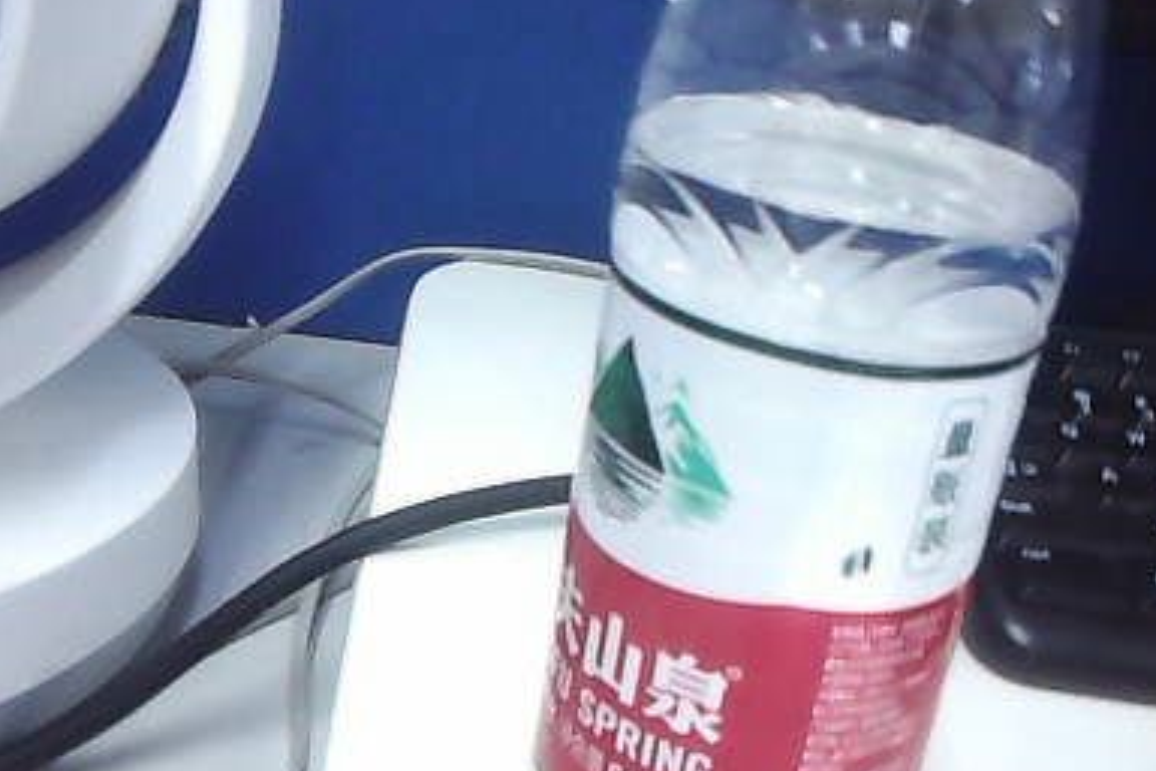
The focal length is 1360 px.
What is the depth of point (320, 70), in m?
0.504
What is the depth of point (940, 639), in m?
0.197
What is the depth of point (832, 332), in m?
0.172
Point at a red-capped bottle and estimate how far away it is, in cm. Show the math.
Position in the image: (853, 188)
Endpoints: (616, 281), (1039, 342)
Size in the image = √((1039 - 616)² + (342 - 281)²) = 427 px
Physical size ≈ 5.6 cm
Distance = focal length · physical size / size in the image = 1360 · 5.6 / 427 = 17.8 cm
